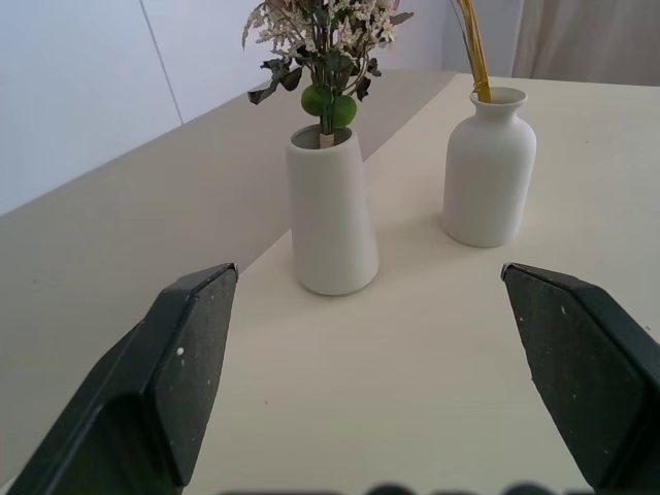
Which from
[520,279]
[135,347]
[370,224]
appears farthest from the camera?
[370,224]

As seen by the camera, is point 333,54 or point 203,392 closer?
point 203,392

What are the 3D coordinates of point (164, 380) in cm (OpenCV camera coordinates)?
(-2.5, 2.0, 6.1)

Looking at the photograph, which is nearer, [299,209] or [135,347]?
[135,347]

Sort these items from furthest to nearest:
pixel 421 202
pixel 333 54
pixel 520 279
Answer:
pixel 421 202 → pixel 333 54 → pixel 520 279

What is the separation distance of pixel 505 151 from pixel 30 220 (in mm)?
585

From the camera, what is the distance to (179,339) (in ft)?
0.22

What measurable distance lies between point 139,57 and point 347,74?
1.743 feet

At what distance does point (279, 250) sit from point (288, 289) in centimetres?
5.8

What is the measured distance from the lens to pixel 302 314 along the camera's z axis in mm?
357

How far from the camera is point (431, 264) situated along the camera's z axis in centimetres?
38.7

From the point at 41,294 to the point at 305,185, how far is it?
1.030 ft

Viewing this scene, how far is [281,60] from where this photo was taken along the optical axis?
0.28 m

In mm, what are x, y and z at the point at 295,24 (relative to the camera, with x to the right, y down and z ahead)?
(-23, -148, 265)

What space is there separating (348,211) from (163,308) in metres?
0.26

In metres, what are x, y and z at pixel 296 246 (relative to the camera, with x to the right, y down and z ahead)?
(-0.030, -0.002, 0.353)

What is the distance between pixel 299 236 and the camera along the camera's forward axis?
1.114 ft

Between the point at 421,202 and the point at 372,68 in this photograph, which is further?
the point at 421,202

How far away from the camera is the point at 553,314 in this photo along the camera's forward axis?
8.1cm

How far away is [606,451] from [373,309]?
28.7cm

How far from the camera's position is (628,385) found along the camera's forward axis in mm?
61

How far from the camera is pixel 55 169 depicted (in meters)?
0.60

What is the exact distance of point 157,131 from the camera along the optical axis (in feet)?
2.38
